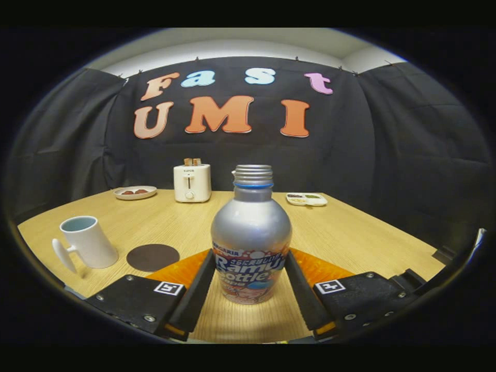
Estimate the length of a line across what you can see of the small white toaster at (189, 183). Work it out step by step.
Real size ~ 15.3 cm
Edge pixels: (173, 184), (210, 182)
Size in the image = sqrt((210 - 173)**2 + (184 - 182)**2) = 37 px
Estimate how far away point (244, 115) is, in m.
0.81
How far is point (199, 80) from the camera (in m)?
0.79
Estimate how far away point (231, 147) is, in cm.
85.0
